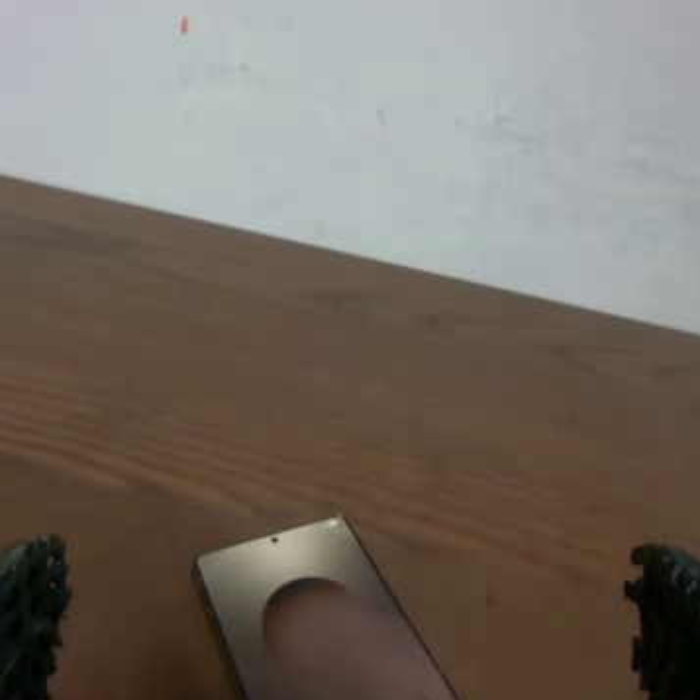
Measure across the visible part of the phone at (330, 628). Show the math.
Actual size ≈ 7.6 cm
Edge pixels: (228, 663), (399, 606)
Apparent size = √((399 - 228)² + (663 - 606)²) = 180 px
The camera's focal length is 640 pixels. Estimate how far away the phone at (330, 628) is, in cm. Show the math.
Distance from the camera = focal length × actual size / apparent size = 640 × 7.6 / 180 = 27.0 cm
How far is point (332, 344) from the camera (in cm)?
47.3
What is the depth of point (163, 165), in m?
0.593
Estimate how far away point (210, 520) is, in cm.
31.0
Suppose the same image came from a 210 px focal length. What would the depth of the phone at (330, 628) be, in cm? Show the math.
Distance from the camera = focal length × actual size / apparent size = 210 × 7.6 / 180 = 8.9 cm
